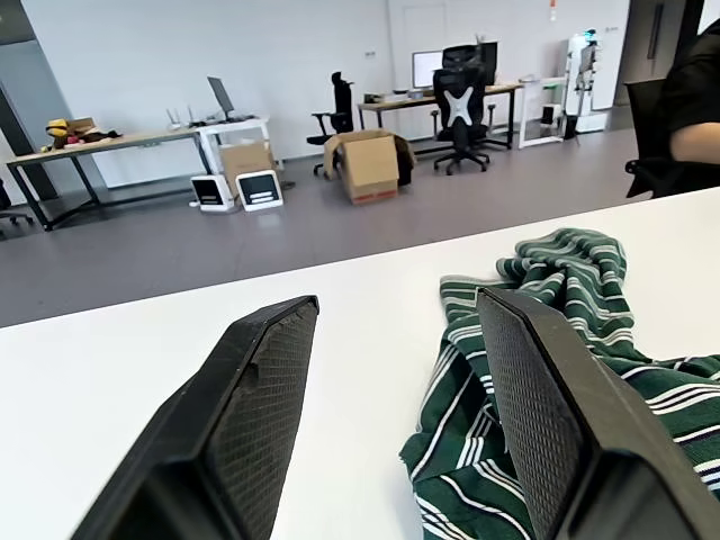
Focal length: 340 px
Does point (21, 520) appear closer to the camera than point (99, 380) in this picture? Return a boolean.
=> True
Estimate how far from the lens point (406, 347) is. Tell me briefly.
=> About 31.9 cm.
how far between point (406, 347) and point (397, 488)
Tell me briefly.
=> It's about 12.8 cm.
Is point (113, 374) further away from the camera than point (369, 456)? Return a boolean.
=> True
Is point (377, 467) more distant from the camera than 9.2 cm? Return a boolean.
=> True
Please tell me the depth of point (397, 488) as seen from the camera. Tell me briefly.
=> 21.4 cm.
